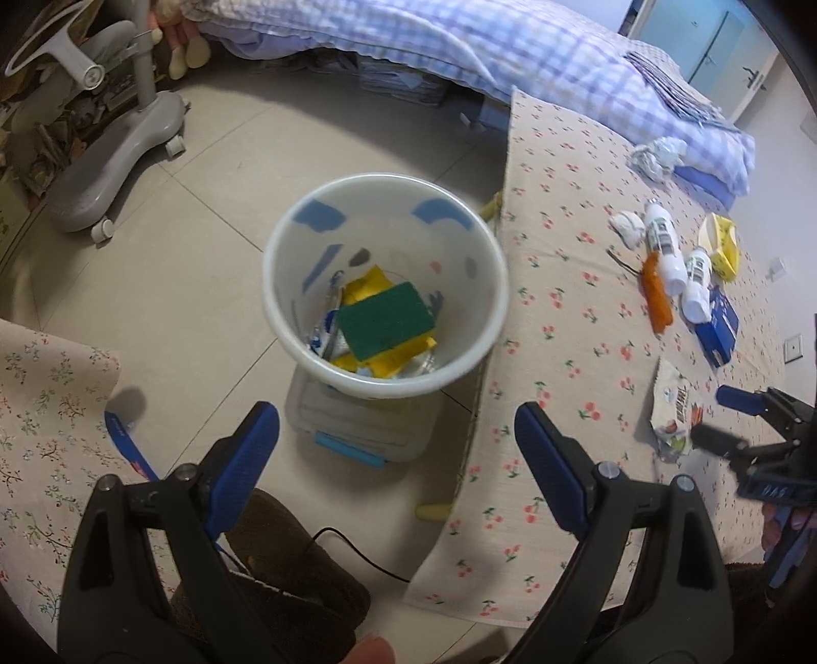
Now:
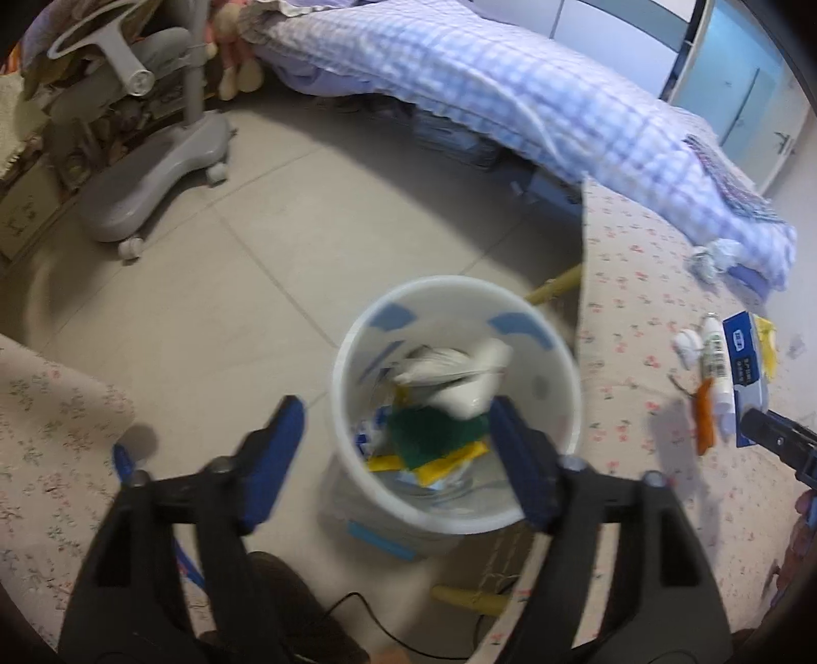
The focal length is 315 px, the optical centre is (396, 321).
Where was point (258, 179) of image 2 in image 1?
[214, 144]
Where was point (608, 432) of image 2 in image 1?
[539, 297]
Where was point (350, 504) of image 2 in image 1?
[316, 414]
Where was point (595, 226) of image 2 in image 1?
[520, 128]
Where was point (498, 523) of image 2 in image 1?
[427, 383]
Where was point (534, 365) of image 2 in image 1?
[462, 247]
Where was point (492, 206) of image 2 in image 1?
[442, 137]
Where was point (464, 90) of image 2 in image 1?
[398, 31]
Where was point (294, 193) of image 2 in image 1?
[249, 151]
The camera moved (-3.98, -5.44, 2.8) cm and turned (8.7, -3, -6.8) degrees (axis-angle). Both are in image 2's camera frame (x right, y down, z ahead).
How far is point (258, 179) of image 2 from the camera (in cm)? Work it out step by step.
Same point in image 1: (214, 144)
Lens distortion: too large to triangulate
Depth ≈ 73.2 cm
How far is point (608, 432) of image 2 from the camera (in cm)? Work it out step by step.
Same point in image 1: (539, 297)
Lens distortion: too large to triangulate
Depth ≈ 18.4 cm
